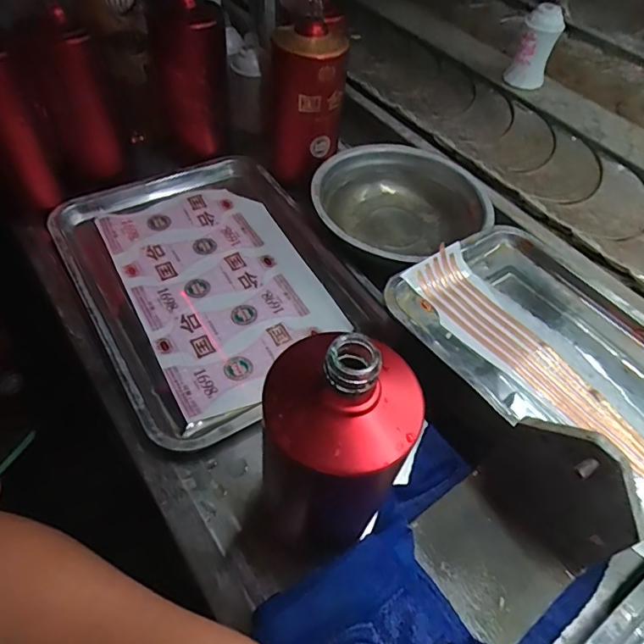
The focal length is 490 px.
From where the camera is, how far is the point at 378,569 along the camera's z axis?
0.323m

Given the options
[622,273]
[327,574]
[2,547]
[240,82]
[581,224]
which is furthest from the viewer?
[240,82]

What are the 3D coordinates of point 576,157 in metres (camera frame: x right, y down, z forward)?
(0.350, -0.227, 0.676)

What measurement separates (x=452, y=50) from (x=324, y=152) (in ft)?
1.358

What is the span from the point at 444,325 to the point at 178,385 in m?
0.246

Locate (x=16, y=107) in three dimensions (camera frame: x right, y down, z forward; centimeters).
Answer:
(-36.8, -25.8, 59.1)

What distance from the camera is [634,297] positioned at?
0.502 m

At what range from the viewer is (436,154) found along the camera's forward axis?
632mm

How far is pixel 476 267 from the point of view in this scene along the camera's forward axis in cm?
50.7

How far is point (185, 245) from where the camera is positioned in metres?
0.557

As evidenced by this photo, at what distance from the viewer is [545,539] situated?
372 mm

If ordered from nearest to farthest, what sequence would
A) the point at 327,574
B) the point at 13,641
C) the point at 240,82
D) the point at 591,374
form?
the point at 13,641
the point at 327,574
the point at 591,374
the point at 240,82

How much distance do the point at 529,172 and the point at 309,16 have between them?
0.348 metres

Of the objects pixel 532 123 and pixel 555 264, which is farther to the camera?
pixel 532 123

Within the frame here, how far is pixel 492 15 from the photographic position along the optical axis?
0.975 metres

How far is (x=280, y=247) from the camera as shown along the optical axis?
54.7cm

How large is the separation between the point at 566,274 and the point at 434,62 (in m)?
0.505

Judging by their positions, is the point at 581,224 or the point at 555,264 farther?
the point at 581,224

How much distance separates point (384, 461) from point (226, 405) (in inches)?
8.87

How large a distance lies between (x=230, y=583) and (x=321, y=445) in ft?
0.596

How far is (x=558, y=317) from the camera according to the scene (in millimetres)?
474

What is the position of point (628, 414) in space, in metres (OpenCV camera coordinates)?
(0.253, 0.077, 0.405)

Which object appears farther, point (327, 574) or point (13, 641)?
point (327, 574)
